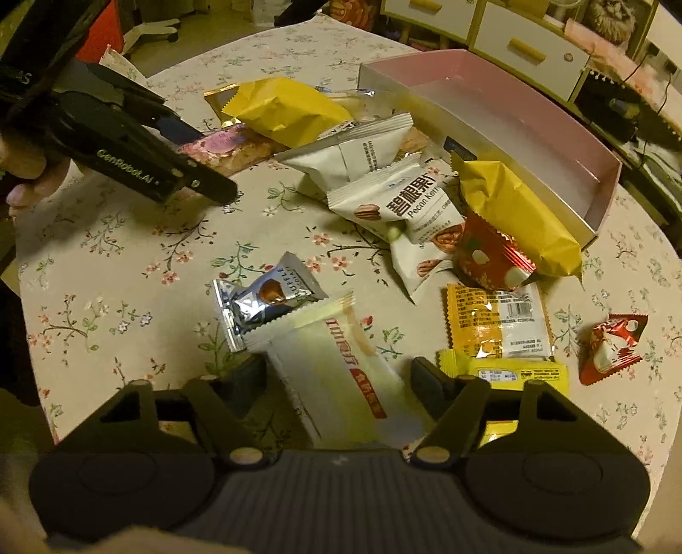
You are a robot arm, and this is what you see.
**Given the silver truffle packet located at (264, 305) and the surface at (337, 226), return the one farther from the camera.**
I'd go with the surface at (337, 226).

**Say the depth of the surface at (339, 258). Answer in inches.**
Roughly 7.6 in.

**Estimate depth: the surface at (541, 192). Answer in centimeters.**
Somewhere near 18.7 cm.

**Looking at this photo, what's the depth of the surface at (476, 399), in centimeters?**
Approximately 8.1 cm.

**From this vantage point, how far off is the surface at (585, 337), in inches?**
7.1 in.

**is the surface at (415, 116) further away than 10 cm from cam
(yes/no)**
Yes

